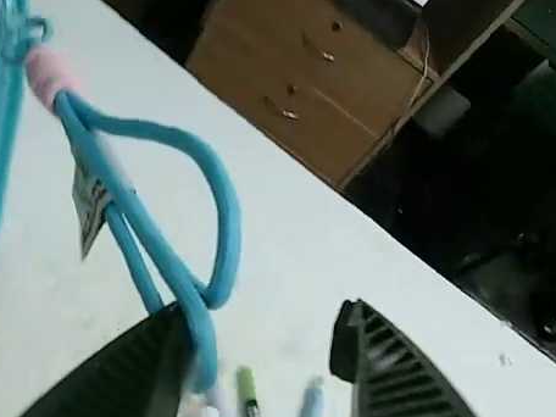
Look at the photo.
| Distance (the point at (153,100), the wooden drawer cabinet near (322,51)) (m) | 0.91 |
| the wooden drawer cabinet near (322,51) camera depth (m) | 1.38 |
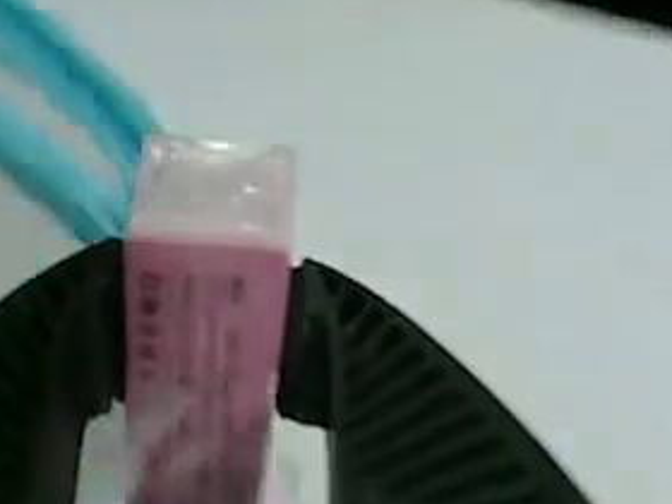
| Distance (the point at (399,442), the point at (265,90)) (m) | 0.34 |
| the eraser near (190,474) camera depth (m) | 0.14 |
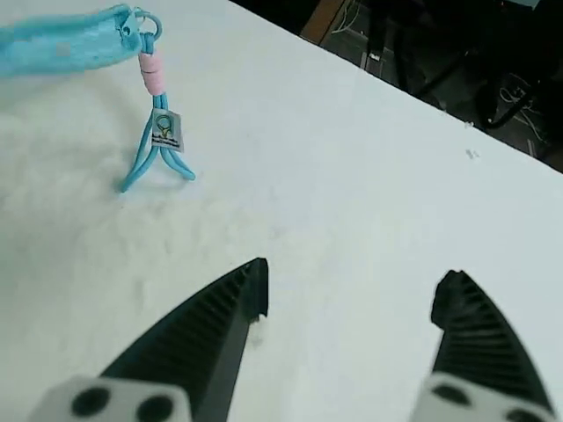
| Distance (the grey tag near (164,130), the point at (70,300)) (m) | 0.14 |
| the grey tag near (164,130) camera depth (m) | 0.31 |
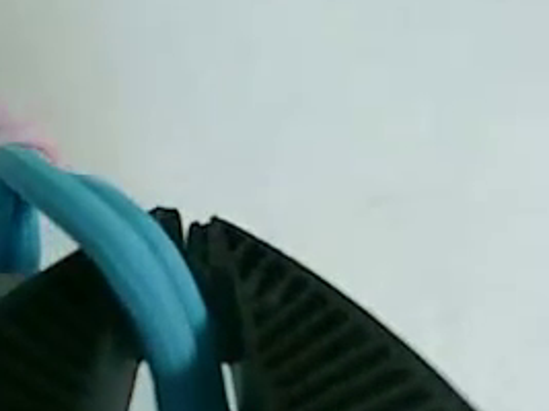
| Distance (the point at (159,126), the point at (255,301)) (m) | 0.30 |
| the point at (535,3) camera depth (m) | 0.47 |
